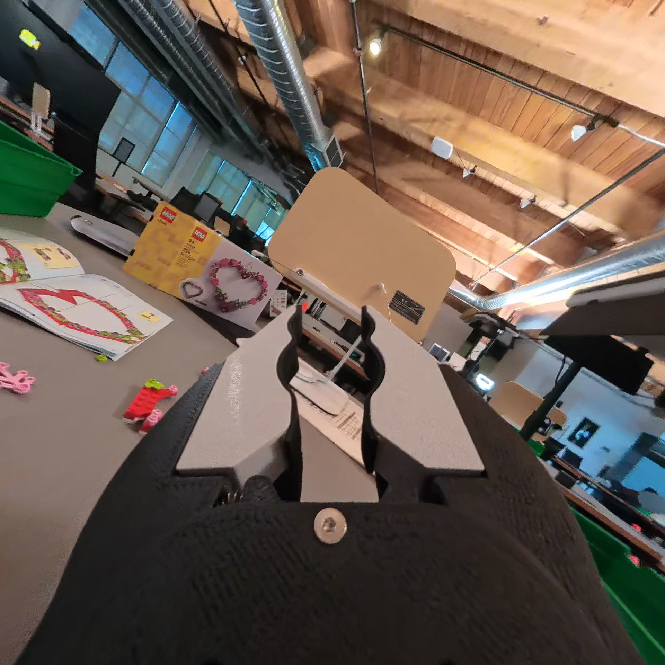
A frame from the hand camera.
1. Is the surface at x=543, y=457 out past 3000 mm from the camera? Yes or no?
no
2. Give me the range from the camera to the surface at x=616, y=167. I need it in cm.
around 265.9 cm
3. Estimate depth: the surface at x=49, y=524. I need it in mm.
around 135 mm
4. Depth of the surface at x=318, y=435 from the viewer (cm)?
around 37.5 cm
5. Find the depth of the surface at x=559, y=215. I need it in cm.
around 363.8 cm
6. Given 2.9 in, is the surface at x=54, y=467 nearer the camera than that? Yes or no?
no
